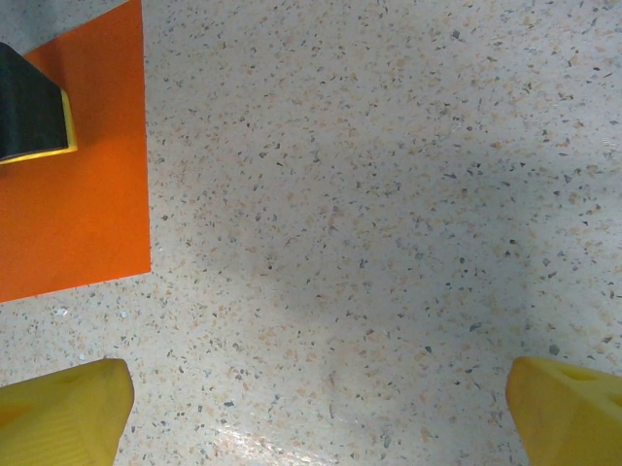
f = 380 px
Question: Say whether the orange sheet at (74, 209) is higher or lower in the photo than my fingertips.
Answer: higher

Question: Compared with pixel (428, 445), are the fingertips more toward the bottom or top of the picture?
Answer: top

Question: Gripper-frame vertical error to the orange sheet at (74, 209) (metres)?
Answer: 0.023 m down

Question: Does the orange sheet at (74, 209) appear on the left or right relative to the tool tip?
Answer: left

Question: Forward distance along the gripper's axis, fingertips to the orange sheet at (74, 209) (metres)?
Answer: about 0.166 m

